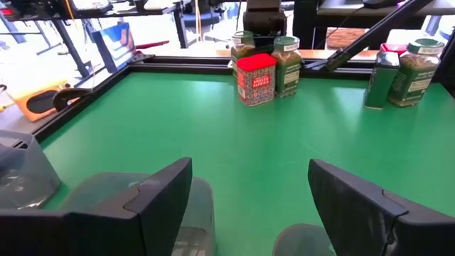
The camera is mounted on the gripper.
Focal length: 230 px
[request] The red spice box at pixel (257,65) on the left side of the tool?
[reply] nope
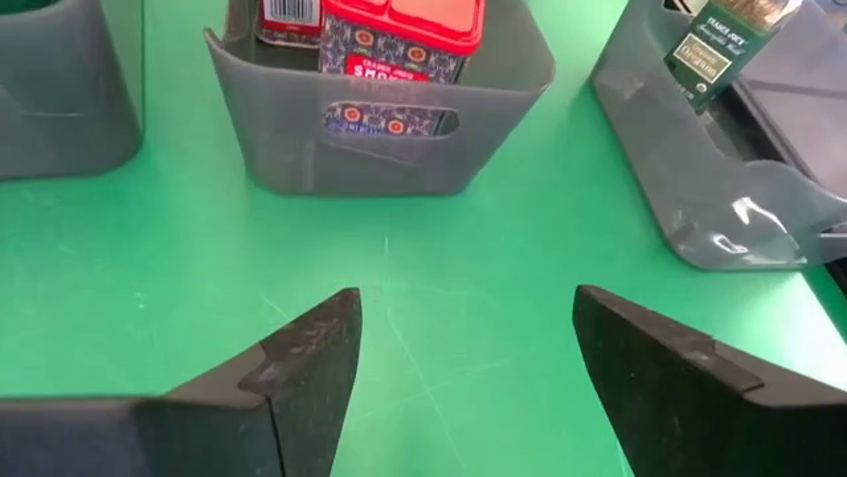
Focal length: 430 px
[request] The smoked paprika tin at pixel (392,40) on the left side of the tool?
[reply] yep
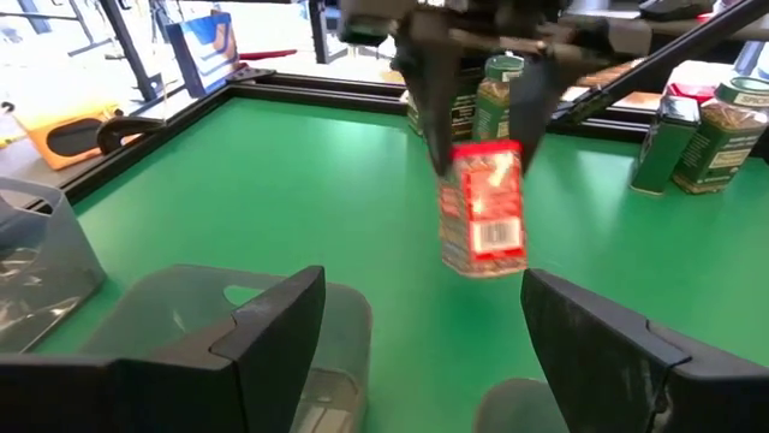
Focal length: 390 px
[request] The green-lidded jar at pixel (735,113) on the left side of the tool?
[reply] nope
